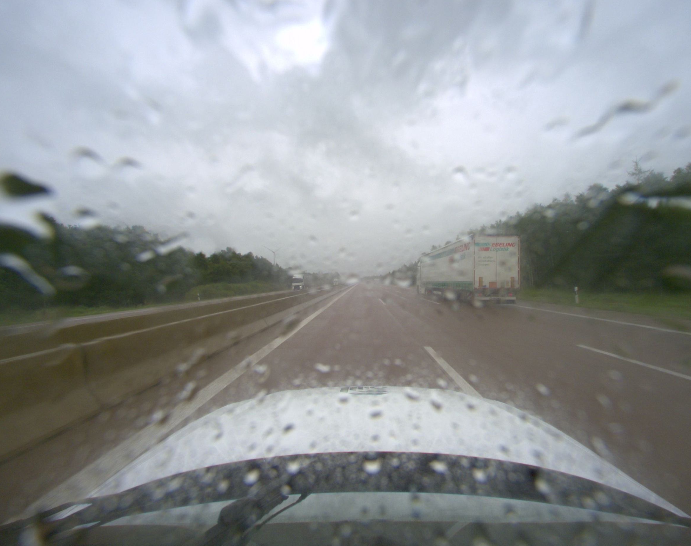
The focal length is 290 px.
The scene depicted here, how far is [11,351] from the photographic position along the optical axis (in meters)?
4.78

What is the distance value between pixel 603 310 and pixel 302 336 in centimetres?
1463

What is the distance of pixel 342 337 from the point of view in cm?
767

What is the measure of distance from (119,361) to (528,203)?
1630 centimetres

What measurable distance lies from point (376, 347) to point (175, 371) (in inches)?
153

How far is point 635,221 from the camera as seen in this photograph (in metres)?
26.2

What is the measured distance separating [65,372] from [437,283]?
21.8 m

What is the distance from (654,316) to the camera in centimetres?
1080

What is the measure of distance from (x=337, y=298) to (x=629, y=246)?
28044 mm

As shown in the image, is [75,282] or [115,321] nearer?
[115,321]

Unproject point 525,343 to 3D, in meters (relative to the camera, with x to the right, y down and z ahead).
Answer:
(4.25, 1.64, 6.49)

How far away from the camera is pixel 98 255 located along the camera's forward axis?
51111 millimetres

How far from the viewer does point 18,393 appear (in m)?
2.84

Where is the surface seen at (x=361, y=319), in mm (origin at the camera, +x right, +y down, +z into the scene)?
(661, 1844, 11462)

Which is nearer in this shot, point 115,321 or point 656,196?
point 115,321

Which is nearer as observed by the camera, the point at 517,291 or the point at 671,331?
the point at 671,331

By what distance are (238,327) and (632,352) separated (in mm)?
8870

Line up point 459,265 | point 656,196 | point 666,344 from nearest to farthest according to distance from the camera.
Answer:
point 666,344 < point 459,265 < point 656,196

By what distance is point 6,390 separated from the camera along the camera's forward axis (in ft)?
9.17

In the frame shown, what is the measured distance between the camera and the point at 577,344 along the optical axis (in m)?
6.25

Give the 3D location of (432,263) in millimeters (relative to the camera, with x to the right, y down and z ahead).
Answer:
(7547, -796, 24253)

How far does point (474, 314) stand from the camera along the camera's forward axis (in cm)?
1519

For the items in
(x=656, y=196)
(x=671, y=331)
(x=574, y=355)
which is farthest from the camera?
(x=656, y=196)
